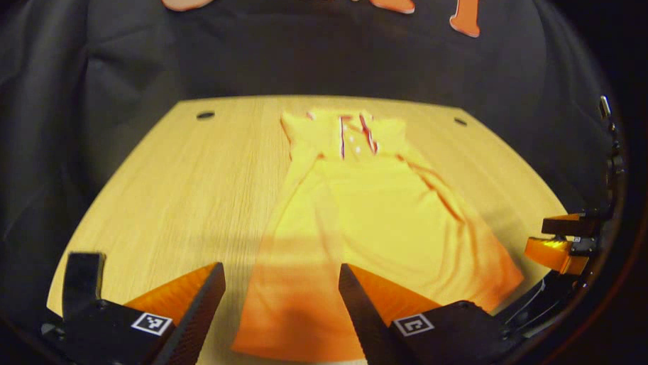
Operator: Camera-to-spot at pixel (123, 259) range? [centimeters]
Robot: 19.1 cm
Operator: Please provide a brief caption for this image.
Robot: Yellow garment laid out before a gripper
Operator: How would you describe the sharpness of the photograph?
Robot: Somewhat soft and blurry
Operator: Estimate how far from the lens the spot at pixel (269, 227) is. [centimeters]
Robot: 28.3 cm
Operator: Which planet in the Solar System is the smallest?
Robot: Mercury
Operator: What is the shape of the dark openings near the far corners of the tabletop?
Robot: Oval
